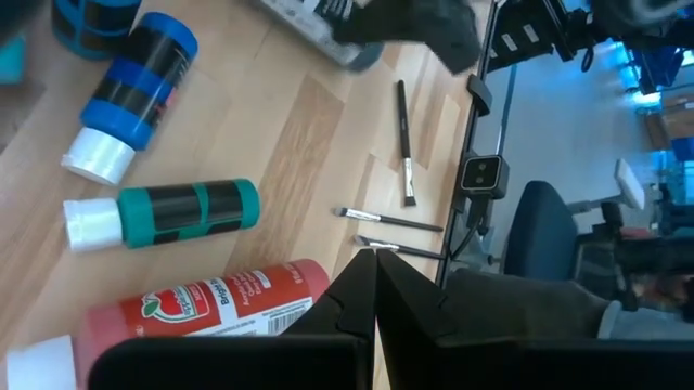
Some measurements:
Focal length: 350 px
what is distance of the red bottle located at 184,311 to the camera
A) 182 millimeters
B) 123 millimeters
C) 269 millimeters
A) 182 millimeters
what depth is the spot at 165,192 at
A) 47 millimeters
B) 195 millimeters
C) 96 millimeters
B) 195 millimeters
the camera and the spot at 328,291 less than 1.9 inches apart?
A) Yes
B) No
B) No
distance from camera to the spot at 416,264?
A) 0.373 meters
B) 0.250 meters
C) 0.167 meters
A) 0.373 meters
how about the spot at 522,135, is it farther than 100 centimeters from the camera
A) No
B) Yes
B) Yes
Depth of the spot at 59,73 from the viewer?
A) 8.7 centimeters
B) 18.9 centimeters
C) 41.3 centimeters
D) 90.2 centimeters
B) 18.9 centimeters
